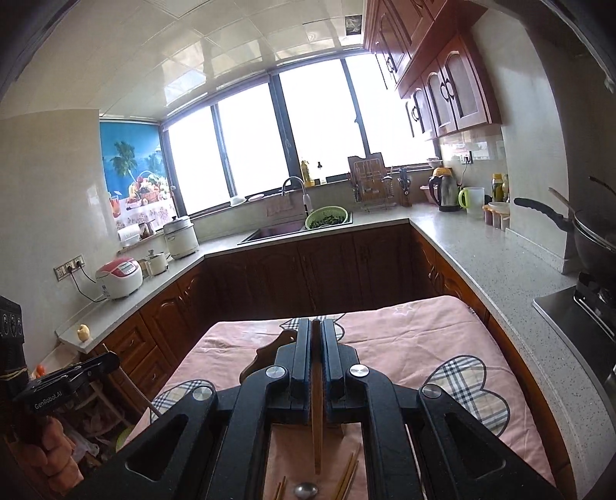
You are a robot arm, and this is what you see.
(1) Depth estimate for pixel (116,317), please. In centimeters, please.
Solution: 81.1 cm
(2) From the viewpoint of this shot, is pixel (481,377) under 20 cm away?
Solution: no
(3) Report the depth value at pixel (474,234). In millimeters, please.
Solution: 812 mm
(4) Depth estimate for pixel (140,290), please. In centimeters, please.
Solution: 108.1 cm
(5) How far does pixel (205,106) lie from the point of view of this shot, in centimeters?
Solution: 198.5 cm
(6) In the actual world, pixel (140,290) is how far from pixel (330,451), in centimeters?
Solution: 129.2 cm
